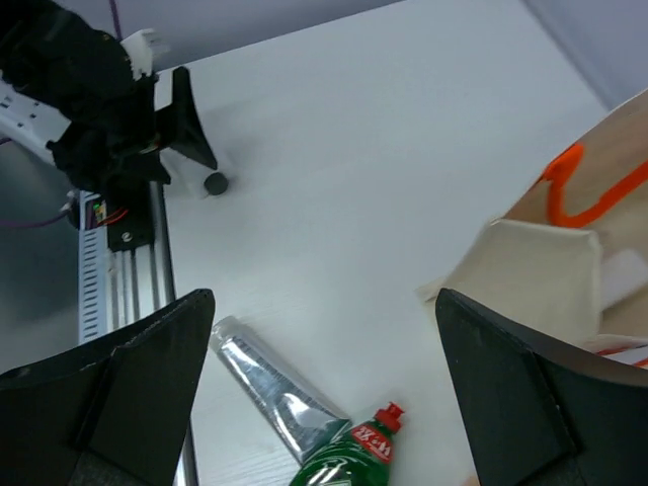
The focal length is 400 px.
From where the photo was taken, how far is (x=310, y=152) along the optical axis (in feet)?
2.07

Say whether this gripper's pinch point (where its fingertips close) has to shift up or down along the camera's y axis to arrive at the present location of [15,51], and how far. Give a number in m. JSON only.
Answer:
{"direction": "up", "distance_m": 0.184}

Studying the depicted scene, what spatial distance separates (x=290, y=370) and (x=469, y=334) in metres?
0.40

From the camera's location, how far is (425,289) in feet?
1.70

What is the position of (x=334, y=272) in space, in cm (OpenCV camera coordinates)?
(0.9, 3.5, 54.2)

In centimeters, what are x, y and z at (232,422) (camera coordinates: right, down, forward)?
(-11.6, 21.2, 47.8)

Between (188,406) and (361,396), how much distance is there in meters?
0.38

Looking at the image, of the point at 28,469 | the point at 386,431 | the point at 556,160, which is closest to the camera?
the point at 28,469

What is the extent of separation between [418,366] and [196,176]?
1.346 feet

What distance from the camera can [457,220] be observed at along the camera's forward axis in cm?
55.3

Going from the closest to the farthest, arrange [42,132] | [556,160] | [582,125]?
[556,160], [42,132], [582,125]

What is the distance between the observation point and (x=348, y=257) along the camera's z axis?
54.9cm

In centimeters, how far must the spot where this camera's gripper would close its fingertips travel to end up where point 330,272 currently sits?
39.4

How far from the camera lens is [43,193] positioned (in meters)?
0.66

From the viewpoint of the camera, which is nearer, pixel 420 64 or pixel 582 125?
pixel 582 125

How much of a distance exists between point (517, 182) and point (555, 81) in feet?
0.69

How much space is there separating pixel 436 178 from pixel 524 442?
0.54 m

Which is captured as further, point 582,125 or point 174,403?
point 582,125

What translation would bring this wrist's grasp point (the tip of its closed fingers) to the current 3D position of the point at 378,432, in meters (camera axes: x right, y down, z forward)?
(0.055, 0.177, 0.268)

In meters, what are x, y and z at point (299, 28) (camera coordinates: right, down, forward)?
(-0.058, -0.440, 0.794)

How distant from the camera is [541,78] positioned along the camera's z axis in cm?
64.2

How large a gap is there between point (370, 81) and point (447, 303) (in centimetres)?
62.1

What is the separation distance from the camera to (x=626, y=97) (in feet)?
1.97

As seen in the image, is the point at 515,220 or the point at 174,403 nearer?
the point at 174,403

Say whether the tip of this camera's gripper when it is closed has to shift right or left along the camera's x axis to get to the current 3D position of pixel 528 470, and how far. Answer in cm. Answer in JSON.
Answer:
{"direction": "right", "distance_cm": 4.4}

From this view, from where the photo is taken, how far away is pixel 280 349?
0.51m

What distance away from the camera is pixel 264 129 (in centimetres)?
66.1
